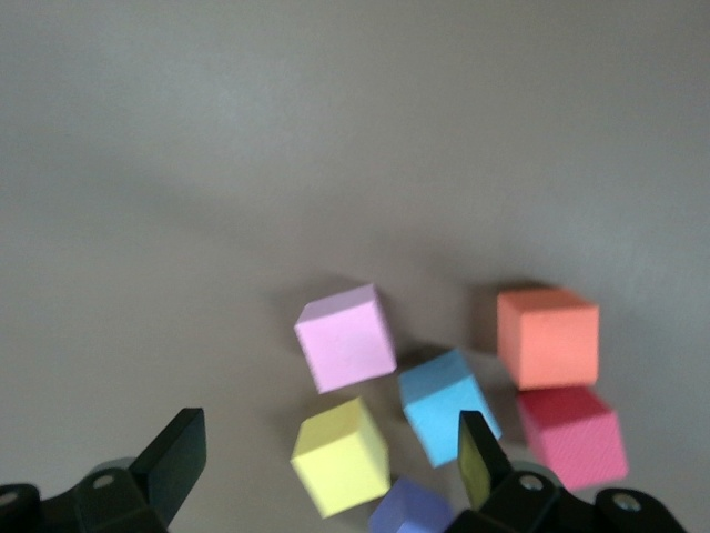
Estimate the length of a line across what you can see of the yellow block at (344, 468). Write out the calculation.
True size ≈ 8.4 cm
Edges: (321, 413), (359, 503)
Size in the image = sqrt((359 - 321)^2 + (503 - 413)^2) = 98 px
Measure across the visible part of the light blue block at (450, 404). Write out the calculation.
True size ≈ 6.2 cm
Edges: (411, 424), (480, 390)
Size in the image = sqrt((480 - 411)^2 + (424 - 390)^2) = 77 px
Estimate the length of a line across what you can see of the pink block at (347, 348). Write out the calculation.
True size ≈ 7.4 cm
Edges: (331, 297), (358, 380)
Size in the image = sqrt((358 - 331)^2 + (380 - 297)^2) = 87 px
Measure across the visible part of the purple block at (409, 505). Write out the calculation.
True size ≈ 6.8 cm
Edges: (379, 505), (448, 505)
Size in the image = 448 - 379 = 69 px
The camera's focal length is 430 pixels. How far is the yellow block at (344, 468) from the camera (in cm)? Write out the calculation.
Depth = focal length * true size / size in the image = 430 * 8.4 / 98 = 36.9 cm
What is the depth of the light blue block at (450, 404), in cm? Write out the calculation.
Depth = focal length * true size / size in the image = 430 * 6.2 / 77 = 34.6 cm
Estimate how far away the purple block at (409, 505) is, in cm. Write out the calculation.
Depth = focal length * true size / size in the image = 430 * 6.8 / 69 = 42.4 cm
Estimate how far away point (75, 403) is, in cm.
42.1
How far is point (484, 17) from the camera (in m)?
0.339
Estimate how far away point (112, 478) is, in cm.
10.5
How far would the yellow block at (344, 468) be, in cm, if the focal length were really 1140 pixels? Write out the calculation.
Depth = focal length * true size / size in the image = 1140 * 8.4 / 98 = 97.7 cm
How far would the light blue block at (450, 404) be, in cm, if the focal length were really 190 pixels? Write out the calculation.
Depth = focal length * true size / size in the image = 190 * 6.2 / 77 = 15.3 cm
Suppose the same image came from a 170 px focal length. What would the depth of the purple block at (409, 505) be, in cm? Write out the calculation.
Depth = focal length * true size / size in the image = 170 * 6.8 / 69 = 16.8 cm
